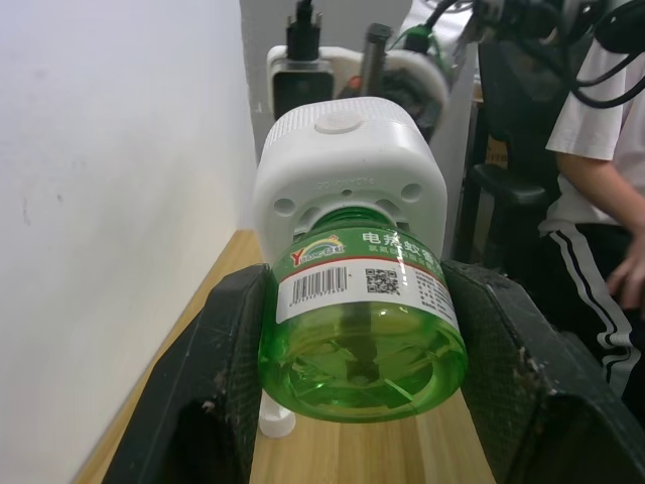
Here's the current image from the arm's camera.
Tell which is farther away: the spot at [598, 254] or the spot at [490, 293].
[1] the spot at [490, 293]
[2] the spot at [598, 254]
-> [2]
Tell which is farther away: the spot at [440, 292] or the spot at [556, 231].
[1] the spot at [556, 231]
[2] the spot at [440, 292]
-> [1]
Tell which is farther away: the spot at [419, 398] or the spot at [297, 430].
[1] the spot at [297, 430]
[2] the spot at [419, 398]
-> [1]
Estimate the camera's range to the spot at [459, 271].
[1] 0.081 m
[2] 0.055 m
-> [1]
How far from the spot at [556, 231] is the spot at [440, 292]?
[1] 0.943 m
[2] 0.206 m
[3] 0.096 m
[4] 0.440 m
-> [1]
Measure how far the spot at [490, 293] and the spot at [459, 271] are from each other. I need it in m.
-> 0.011 m.
